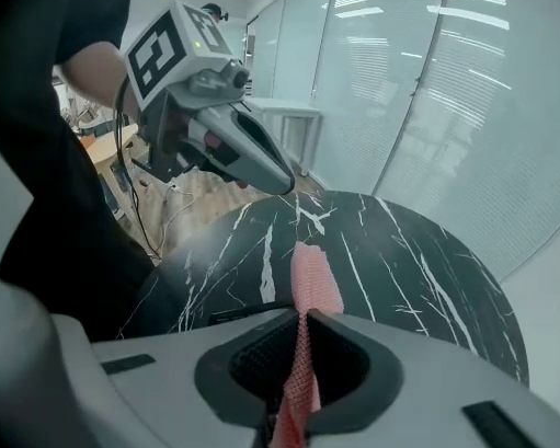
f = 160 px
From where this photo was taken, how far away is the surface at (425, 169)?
It's roughly 76.3 centimeters from the lens.

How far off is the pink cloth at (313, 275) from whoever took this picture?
Approximately 12.2 centimeters.

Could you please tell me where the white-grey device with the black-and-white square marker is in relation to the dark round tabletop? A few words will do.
Above the tabletop

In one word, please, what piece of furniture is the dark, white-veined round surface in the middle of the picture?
Table

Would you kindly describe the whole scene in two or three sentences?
A gripper in the foreground holds a piece of pink textured fabric near a dark round table with white marble-like veins. On the left, someone in dark clothing is next to another handheld gripper that has a black-and-white marker on it. Behind the table are pale, glossy panels reflecting the ceiling lights, and a wooden-looking floor.

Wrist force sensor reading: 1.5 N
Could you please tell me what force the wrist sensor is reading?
The wrist force sensor is reading 1.5 N.

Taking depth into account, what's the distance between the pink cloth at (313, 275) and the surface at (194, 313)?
approx 18.1 centimeters

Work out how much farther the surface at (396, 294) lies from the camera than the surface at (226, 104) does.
Just about 7.6 centimeters.

